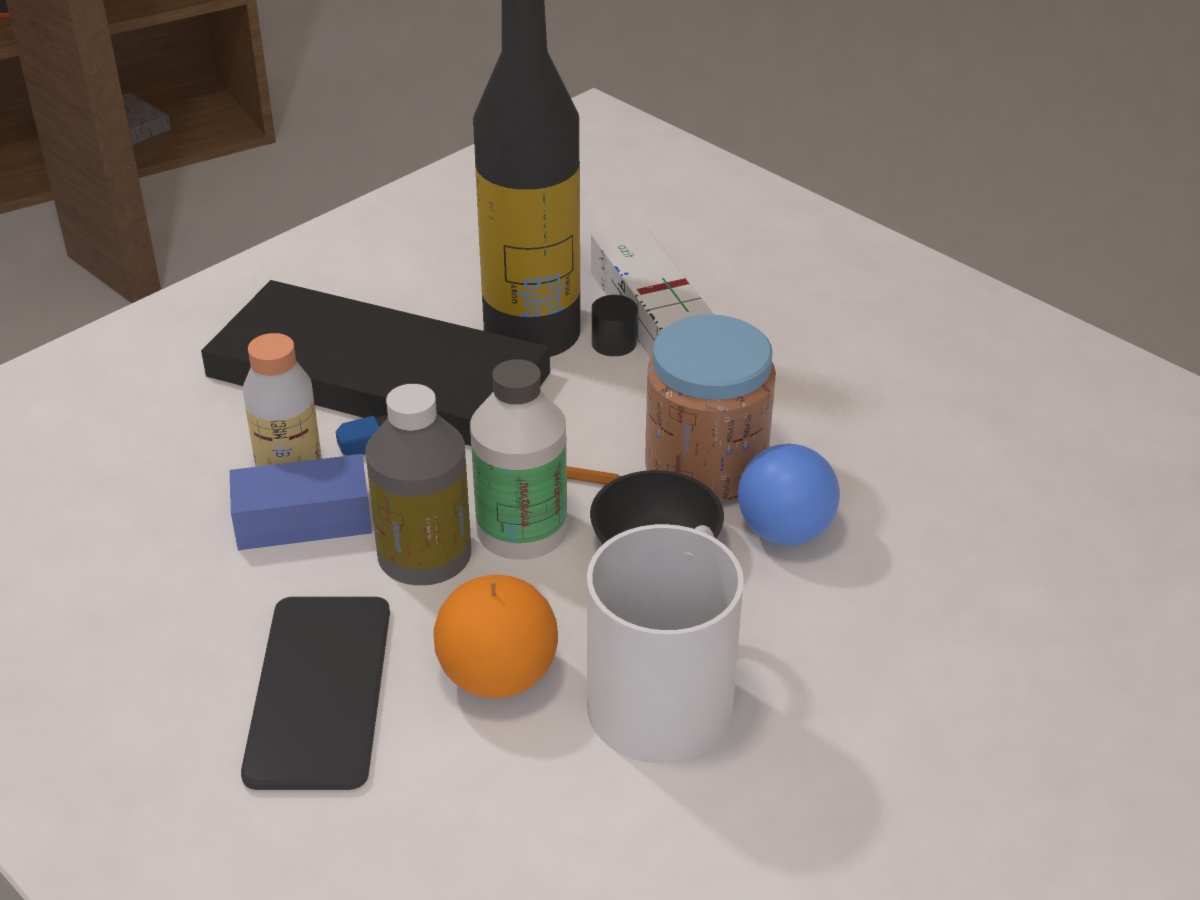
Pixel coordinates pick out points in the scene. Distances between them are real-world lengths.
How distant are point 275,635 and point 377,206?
0.52 meters

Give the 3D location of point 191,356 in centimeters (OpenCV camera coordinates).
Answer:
(-31.4, -7.2, 126.2)

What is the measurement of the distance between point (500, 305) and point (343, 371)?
0.421 feet

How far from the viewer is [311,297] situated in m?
1.28

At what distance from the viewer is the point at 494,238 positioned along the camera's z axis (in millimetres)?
1200

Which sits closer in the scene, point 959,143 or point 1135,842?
point 1135,842

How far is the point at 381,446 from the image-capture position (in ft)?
3.34

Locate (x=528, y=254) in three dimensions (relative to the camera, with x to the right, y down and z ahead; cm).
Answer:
(-5.2, -14.3, 119.9)

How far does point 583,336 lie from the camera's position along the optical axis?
128.4cm

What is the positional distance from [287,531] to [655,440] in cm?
25.5

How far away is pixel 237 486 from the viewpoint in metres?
1.09

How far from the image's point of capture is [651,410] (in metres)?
1.11

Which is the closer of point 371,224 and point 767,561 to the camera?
point 767,561

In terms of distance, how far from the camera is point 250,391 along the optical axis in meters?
1.09

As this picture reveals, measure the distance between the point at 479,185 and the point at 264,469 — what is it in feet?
0.85

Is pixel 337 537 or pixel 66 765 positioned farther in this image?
pixel 337 537

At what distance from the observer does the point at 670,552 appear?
3.169 ft
